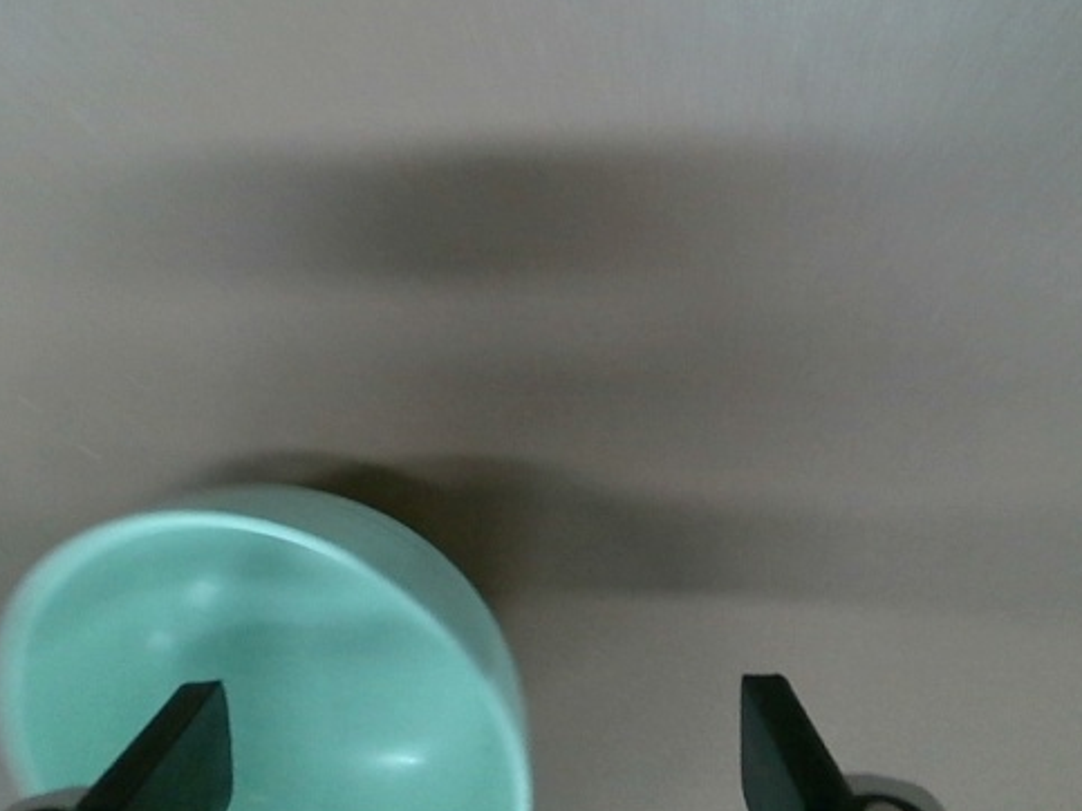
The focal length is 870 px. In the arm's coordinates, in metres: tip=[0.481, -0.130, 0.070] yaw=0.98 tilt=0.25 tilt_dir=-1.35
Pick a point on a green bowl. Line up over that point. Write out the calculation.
Green bowl: at (361, 659)
Going straight down, the gripper lands at: (551, 510)
Error right in the image ≈ -0.052 m
Error up in the image ≈ -0.042 m
Image right, in the arm's axes = (cos(yaw), sin(yaw)) = (cos(0.98), sin(0.98)) = (0.557, 0.830)
Image up, in the arm's axes = (-sin(yaw), cos(yaw)) = (-0.830, 0.557)
Move = error right · image right + error up · image up = -0.052 · (0.557, 0.830) + (-0.042) · (-0.830, 0.557) = (0.006, -0.067) m
Target = tip + move = (0.481, -0.130) + (0.006, -0.067) = (0.487, -0.197) m
Distance to move = √(0.006² + (-0.067)²) = 0.067 m
Lined up to begin with (within 0.02 m)? 0.067 ≥ 0.02, so no
